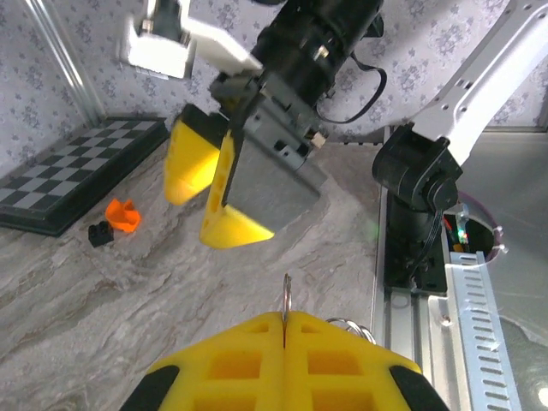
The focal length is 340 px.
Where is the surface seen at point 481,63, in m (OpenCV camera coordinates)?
(0.207, -0.145, 0.339)

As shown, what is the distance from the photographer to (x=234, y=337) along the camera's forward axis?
0.075m

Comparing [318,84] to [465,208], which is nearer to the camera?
[318,84]

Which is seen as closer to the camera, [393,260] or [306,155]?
[306,155]

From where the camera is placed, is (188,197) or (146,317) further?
(146,317)

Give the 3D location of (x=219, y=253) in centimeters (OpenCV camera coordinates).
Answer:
(-8.3, 6.8, 47.9)

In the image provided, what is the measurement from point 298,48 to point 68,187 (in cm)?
54.8

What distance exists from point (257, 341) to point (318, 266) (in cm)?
37.3

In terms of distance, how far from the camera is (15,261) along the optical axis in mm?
521

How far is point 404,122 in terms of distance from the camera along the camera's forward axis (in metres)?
0.687

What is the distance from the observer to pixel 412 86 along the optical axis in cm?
63.9

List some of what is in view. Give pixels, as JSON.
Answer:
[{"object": "keyring", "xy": [286, 294]}]

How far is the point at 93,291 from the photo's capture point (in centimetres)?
45.4

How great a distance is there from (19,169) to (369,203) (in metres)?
0.730

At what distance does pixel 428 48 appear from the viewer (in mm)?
590

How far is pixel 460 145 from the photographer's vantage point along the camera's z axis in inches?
13.83

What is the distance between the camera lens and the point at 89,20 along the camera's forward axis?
725 mm

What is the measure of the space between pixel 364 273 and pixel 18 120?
77.0 cm
